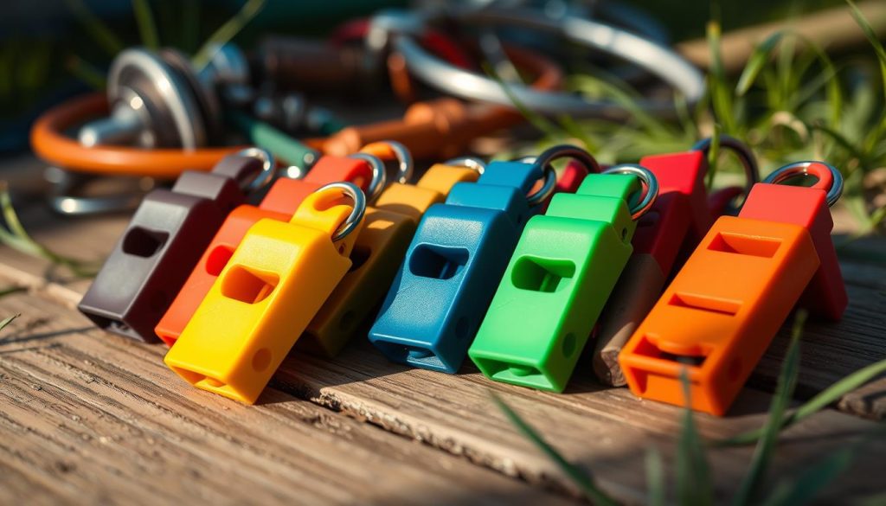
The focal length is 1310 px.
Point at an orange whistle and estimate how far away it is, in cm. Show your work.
Position in the image: (739, 293)
Endpoints: (649, 398), (838, 173)
Apparent size = sqrt((838 - 649)^2 + (398 - 173)^2) = 294 px
Real size ≈ 5.5 cm
Depth = focal length * real size / apparent size = 1310 * 5.5 / 294 = 24.5 cm
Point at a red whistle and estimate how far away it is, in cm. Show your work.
Position in the image: (662, 245)
Endpoints: (594, 372), (722, 137)
Apparent size = sqrt((722 - 594)^2 + (372 - 137)^2) = 268 px
Real size ≈ 5.5 cm
Depth = focal length * real size / apparent size = 1310 * 5.5 / 268 = 26.9 cm
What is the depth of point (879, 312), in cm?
27.9
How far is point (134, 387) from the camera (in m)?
0.268
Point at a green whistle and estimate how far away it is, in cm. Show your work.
Position in the image: (560, 281)
Endpoints: (502, 381), (629, 166)
Apparent size = sqrt((629 - 502)^2 + (381 - 166)^2) = 250 px
Real size ≈ 4.8 cm
Depth = focal length * real size / apparent size = 1310 * 4.8 / 250 = 25.2 cm
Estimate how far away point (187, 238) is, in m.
0.287
